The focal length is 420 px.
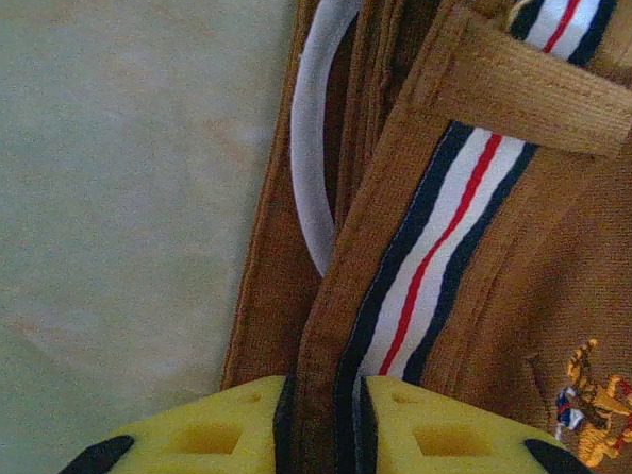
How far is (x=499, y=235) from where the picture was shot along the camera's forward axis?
100 mm

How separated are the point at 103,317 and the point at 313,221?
1.78 inches

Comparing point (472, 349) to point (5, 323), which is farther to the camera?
point (472, 349)

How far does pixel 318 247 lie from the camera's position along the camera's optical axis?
9.1 cm

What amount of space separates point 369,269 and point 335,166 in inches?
0.92

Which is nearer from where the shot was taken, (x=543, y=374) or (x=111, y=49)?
(x=111, y=49)

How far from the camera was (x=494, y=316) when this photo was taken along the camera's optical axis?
108mm

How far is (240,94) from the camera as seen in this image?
0.085 m

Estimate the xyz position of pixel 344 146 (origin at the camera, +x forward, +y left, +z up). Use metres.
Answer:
(0.089, -0.006, 0.019)

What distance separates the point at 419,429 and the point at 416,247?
0.116 ft

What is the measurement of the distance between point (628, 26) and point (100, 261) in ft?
0.384

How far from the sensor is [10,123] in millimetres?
70

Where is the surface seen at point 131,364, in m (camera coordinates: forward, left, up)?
(0.083, 0.037, -0.025)

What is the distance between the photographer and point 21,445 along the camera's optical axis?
76mm

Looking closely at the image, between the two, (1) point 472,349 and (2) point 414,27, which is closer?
(2) point 414,27

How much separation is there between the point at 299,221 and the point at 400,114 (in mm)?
30

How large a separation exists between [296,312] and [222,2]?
0.065 m

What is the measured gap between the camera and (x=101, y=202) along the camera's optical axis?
0.254ft

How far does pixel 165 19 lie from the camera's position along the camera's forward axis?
7.8 cm

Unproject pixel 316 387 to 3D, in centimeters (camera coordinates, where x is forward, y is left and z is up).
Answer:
(8.6, 0.0, -3.1)

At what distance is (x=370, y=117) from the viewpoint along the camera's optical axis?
3.42 inches
